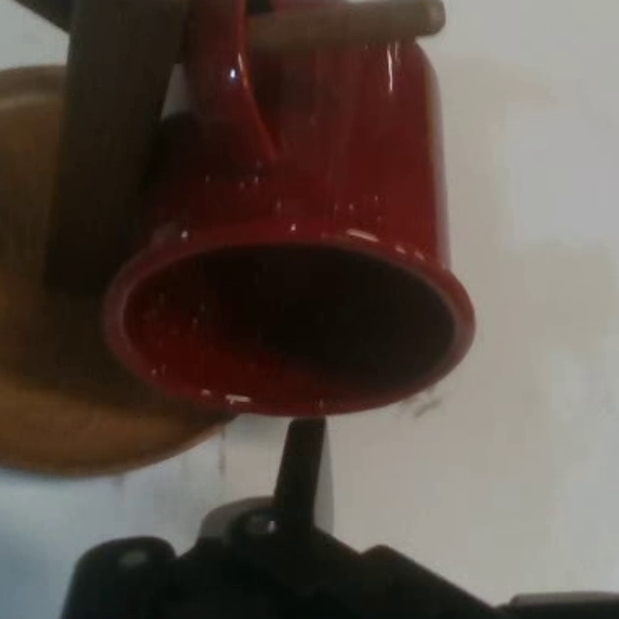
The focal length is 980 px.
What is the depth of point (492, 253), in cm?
41.2
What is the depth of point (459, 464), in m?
0.364
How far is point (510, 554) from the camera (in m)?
0.356
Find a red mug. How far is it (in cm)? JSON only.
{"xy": [288, 288], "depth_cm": 33.3}
